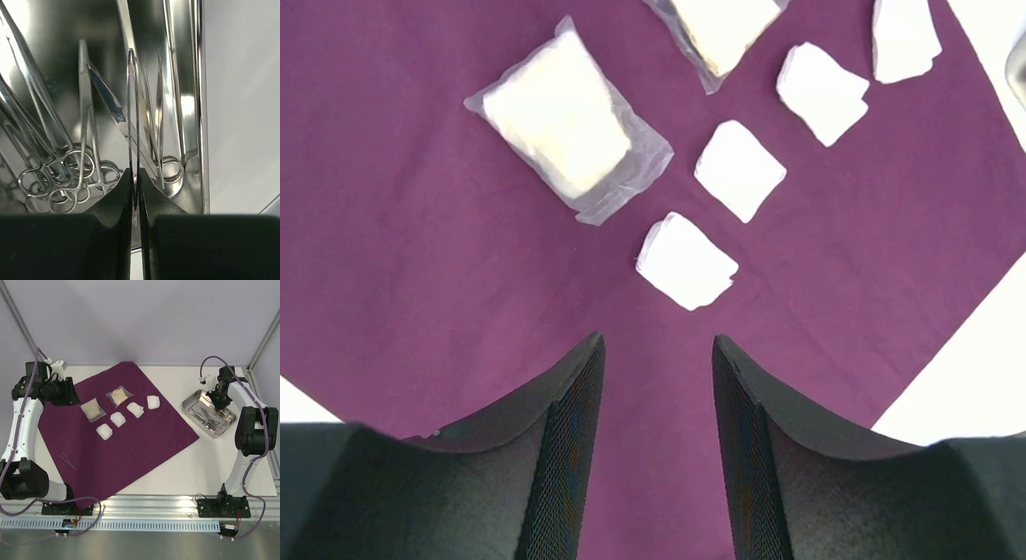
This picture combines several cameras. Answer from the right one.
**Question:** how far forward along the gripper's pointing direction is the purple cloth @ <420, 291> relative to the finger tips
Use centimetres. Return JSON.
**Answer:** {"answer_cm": 12.4}

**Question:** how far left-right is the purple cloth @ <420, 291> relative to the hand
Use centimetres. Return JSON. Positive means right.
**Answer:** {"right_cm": -17.2}

